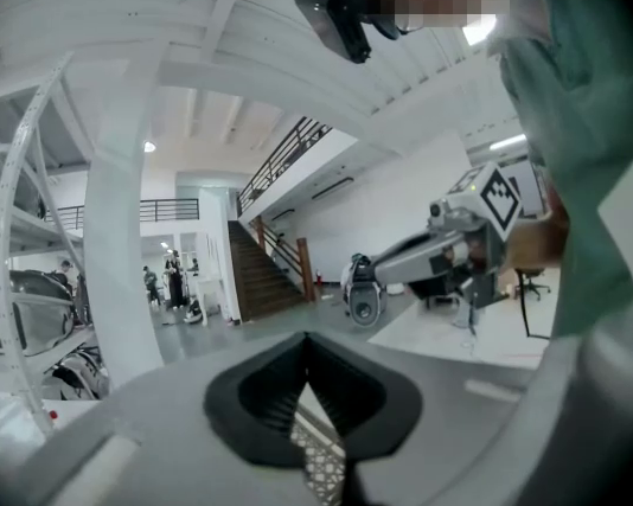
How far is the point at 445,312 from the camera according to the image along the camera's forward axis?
238.3 centimetres

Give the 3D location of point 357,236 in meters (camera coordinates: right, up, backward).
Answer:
(0.878, 0.352, -3.810)

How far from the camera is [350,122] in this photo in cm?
179.2

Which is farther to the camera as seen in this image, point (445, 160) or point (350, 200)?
point (350, 200)

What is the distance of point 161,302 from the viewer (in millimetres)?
4075

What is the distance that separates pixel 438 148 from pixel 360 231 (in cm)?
210.8

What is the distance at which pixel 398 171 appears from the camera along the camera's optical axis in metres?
2.991

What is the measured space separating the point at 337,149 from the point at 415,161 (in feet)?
4.691

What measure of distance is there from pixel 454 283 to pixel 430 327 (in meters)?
2.470

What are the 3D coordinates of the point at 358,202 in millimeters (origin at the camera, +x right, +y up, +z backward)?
(899, 1070, -3684)

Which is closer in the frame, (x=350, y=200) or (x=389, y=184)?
(x=389, y=184)

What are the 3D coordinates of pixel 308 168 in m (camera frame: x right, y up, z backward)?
(-0.121, 1.537, -3.073)

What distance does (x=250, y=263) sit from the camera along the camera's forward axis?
404.6 centimetres

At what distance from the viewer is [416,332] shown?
2024mm

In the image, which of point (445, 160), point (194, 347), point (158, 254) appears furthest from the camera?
point (158, 254)

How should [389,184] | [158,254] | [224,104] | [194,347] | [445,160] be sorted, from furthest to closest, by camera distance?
[158,254] → [224,104] → [389,184] → [445,160] → [194,347]

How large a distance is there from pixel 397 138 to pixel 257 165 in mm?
5471

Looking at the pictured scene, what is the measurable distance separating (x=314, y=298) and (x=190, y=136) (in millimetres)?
6245

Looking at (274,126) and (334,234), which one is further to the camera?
(274,126)

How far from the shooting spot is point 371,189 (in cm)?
343.9

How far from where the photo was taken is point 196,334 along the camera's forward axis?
2154 mm

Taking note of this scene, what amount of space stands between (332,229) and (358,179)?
1286 millimetres

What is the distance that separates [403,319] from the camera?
229.0cm
